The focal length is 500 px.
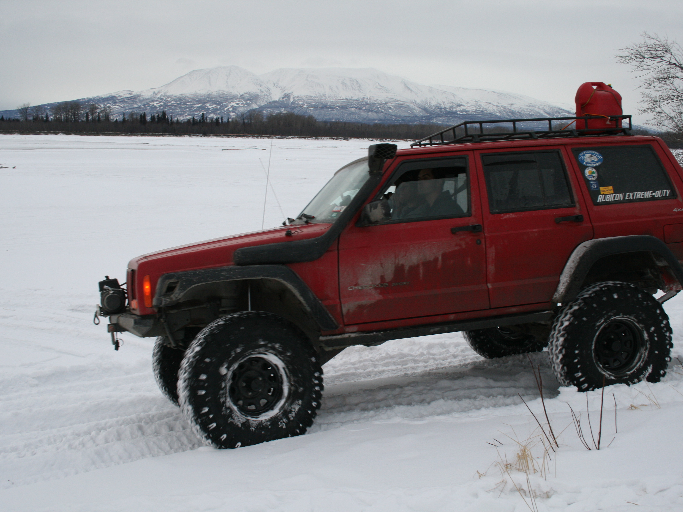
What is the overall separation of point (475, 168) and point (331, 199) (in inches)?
47.5

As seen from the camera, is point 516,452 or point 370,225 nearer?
point 516,452

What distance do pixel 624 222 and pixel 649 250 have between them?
0.30 metres

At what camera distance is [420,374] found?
4994 mm

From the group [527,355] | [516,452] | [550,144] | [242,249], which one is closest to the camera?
[516,452]

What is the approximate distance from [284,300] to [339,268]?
0.61 meters

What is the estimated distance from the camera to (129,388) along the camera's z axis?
4779 millimetres

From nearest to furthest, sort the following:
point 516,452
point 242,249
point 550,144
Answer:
point 516,452 < point 242,249 < point 550,144

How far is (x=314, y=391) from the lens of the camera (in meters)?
3.58

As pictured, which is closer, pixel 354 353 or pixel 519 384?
pixel 519 384

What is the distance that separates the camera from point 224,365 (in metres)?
3.38

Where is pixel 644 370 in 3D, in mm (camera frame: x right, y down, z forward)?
(2448, 928, 4068)

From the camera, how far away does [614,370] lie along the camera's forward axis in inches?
162

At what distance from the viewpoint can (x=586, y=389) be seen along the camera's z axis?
3.95 meters

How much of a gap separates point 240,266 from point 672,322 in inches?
209

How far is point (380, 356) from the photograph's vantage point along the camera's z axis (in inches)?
220

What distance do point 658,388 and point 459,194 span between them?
2.13 m

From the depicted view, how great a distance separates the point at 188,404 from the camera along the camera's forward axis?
3321 mm

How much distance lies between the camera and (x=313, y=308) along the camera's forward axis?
357 cm

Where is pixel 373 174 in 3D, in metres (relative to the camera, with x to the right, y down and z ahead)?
(0.23, -0.61, 3.73)

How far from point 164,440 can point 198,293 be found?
3.71 feet

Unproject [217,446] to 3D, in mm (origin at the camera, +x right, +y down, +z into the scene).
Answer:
(-833, 1274, 3350)

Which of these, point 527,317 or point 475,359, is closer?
point 527,317
